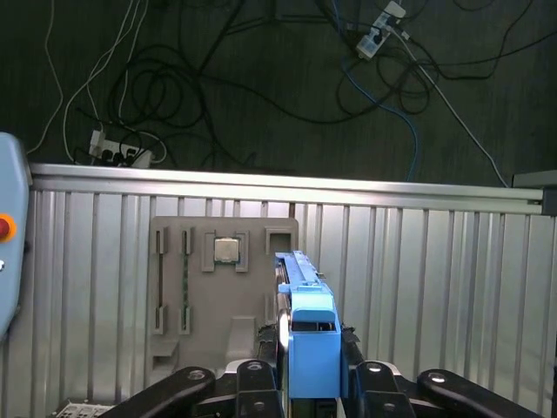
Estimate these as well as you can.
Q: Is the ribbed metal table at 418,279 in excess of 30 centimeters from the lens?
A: Yes.
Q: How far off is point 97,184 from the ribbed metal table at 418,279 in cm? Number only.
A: 49.0
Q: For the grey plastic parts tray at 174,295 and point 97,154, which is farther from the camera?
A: point 97,154
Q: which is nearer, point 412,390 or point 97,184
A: point 412,390
